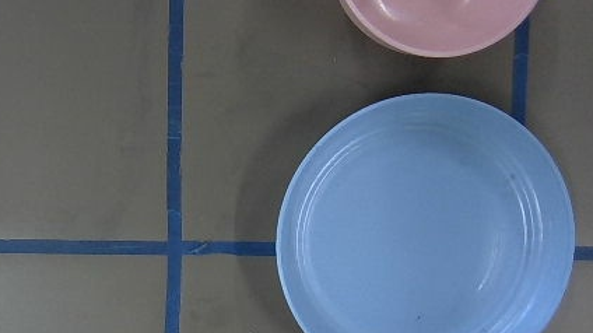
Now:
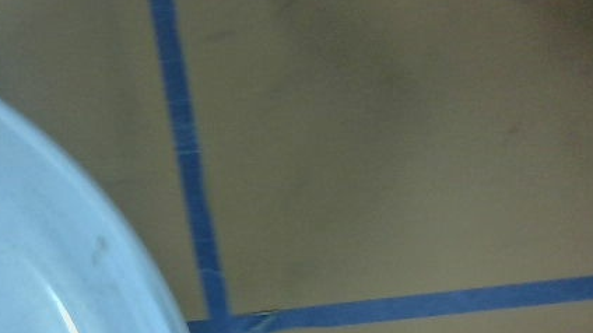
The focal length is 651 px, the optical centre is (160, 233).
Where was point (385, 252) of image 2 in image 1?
[245, 213]
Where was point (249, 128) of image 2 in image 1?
[182, 127]
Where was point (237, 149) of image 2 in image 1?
[172, 138]
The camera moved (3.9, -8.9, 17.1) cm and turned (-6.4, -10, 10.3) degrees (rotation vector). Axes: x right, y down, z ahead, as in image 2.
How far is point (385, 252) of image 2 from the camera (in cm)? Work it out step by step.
Match in image 1: (245, 213)
Lens distortion: small
Without the rotation = (245, 213) rotated by (6.4, 10, -10.3) degrees = (354, 111)
Disparity in y = 111 − 252 = -141 px
Pixels from centre = 111 − 233 = -122 px
Depth = (focal length × move down − pixels from centre × move ahead) ÷ disparity = (651 × (-8.9) − (-122) × 17.1) ÷ (-141) = (-5793.9 − (-2086.2)) ÷ (-141) = -3707.7 ÷ (-141) = 26.3 cm
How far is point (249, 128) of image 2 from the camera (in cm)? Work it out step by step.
Match in image 1: (182, 127)
Lens distortion: small
Without the rotation = (182, 127) rotated by (6.4, 10, -10.3) degrees = (272, 35)
Disparity in y = 35 − 128 = -93 px
Pixels from centre = 35 − 233 = -198 px
Depth = (focal length × move down − pixels from centre × move ahead) ÷ disparity = (651 × (-8.9) − (-198) × 17.1) ÷ (-93) = (-5793.9 − (-3385.8)) ÷ (-93) = -2408.1 ÷ (-93) = 25.9 cm
